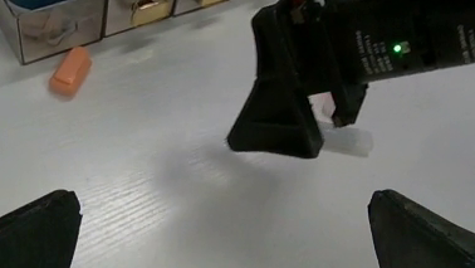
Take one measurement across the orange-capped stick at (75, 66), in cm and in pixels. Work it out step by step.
True size ≈ 4.6 cm
Edge pixels: (57, 94), (86, 51)
Apparent size = √((86 - 57)² + (94 - 51)²) = 52 px
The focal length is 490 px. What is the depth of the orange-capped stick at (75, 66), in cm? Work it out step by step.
Depth = focal length × true size / apparent size = 490 × 4.6 / 52 = 43.3 cm
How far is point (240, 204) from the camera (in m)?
0.429
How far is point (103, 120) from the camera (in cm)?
42.4
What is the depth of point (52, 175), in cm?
38.8
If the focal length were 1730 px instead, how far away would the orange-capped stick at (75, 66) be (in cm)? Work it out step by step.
Depth = focal length × true size / apparent size = 1730 × 4.6 / 52 = 153.0 cm
